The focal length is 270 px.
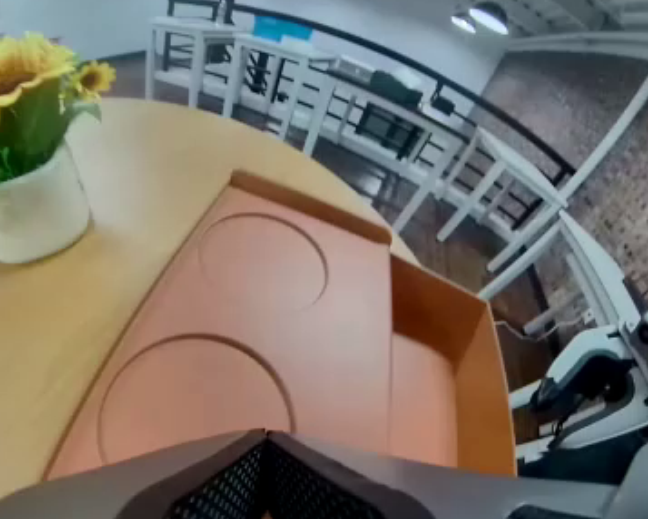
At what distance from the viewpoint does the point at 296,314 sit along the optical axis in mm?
143

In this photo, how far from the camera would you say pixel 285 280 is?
0.156m

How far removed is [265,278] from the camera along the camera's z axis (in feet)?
0.497

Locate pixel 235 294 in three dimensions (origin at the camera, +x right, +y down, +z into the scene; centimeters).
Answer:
(-4.6, 1.8, 13.7)

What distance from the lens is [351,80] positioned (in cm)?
123.0

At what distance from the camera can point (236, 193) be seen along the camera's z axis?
191 millimetres

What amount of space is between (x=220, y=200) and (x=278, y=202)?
0.042 metres

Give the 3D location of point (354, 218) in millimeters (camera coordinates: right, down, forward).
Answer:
(23, -30, 203)

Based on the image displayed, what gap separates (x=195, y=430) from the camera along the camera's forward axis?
91 millimetres

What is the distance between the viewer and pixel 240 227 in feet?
0.561

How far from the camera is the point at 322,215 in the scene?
0.659 ft

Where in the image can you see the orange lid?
(242, 309)
